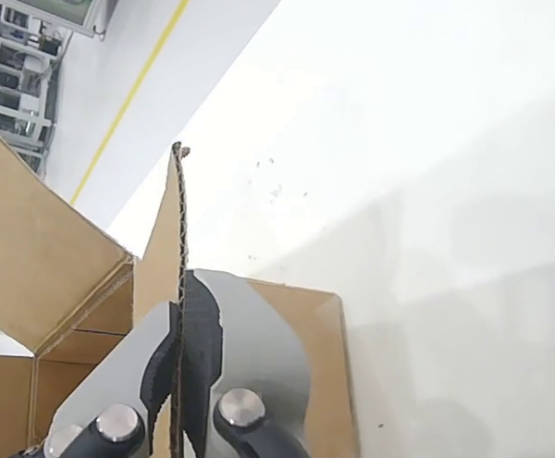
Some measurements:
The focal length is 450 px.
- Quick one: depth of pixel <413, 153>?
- Approx. 31.1 cm
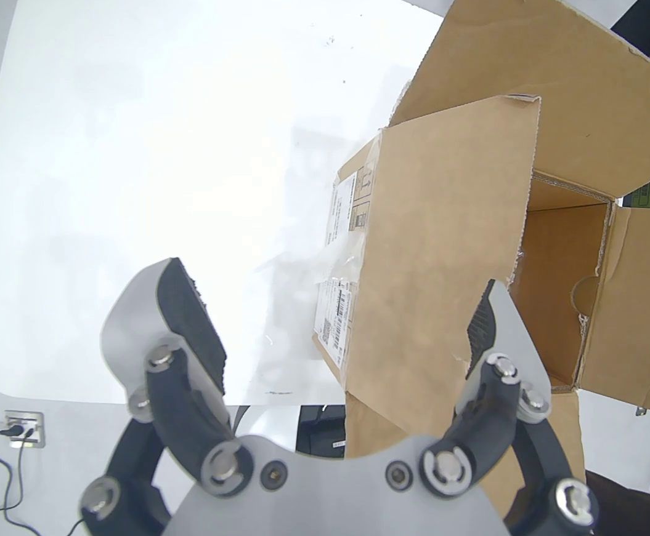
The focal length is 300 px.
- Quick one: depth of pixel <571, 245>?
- Approx. 35.6 cm
